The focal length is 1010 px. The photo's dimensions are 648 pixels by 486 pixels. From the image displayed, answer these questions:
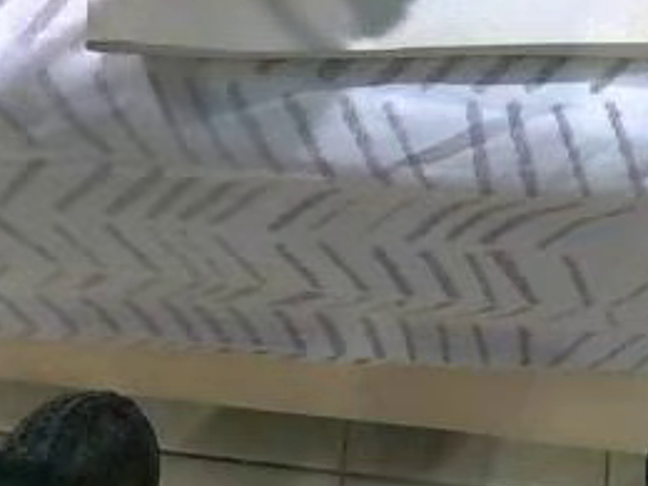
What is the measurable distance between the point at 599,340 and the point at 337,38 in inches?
8.27

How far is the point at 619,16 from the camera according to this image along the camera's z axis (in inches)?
11.41

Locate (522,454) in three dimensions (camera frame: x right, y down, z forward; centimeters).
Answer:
(13.9, 14.9, 69.2)

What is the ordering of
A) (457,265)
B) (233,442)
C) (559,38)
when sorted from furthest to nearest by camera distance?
(233,442), (457,265), (559,38)

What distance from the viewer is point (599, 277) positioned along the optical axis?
0.378 meters

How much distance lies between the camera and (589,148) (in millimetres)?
307

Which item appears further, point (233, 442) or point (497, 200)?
point (233, 442)

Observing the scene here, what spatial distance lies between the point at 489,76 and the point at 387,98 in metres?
0.030

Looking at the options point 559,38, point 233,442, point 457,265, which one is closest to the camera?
point 559,38

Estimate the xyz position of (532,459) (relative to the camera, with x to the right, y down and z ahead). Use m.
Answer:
(0.146, 0.152, 0.690)

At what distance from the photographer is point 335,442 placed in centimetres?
69.8

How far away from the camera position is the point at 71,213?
39.0 cm

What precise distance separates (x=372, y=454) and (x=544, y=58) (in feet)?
1.466

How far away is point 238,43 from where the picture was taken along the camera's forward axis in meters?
0.297

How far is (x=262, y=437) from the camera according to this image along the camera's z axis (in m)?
0.701

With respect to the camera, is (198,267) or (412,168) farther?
(198,267)

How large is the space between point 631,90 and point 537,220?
63 millimetres

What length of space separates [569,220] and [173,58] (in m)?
0.139

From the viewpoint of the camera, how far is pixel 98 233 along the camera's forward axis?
1.317 feet

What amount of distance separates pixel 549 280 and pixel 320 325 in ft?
0.382

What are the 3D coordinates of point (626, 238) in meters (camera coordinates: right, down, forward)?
(0.105, -0.001, 0.348)

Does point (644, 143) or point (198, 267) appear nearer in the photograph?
point (644, 143)

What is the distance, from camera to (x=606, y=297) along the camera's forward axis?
0.394 meters
